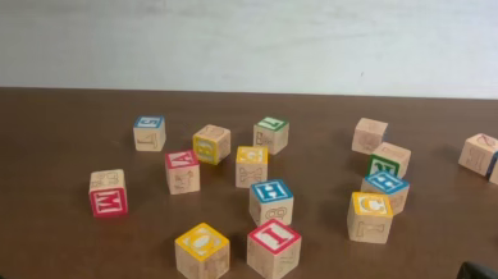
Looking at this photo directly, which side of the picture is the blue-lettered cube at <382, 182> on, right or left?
right
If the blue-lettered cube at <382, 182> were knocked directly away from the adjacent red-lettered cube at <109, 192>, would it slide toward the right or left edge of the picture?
right
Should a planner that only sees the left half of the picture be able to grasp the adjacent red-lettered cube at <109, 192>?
yes
